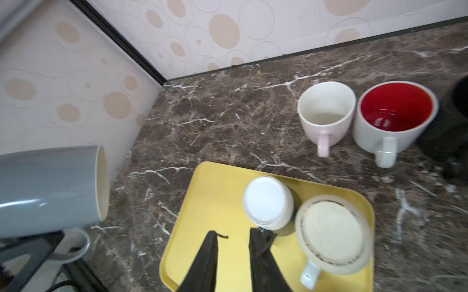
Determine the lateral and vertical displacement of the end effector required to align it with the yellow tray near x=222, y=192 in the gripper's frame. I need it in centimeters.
left by 2.3 centimeters and down by 18.7 centimeters
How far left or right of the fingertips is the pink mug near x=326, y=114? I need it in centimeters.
right by 18.2 centimeters
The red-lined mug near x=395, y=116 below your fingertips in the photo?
no
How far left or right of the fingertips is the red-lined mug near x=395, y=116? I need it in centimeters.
right by 28.6 centimeters
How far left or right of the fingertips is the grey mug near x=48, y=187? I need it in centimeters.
left by 17.0 centimeters
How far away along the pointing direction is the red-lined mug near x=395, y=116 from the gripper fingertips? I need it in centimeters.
21.1 centimeters
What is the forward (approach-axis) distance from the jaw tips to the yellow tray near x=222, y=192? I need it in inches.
9.5 inches
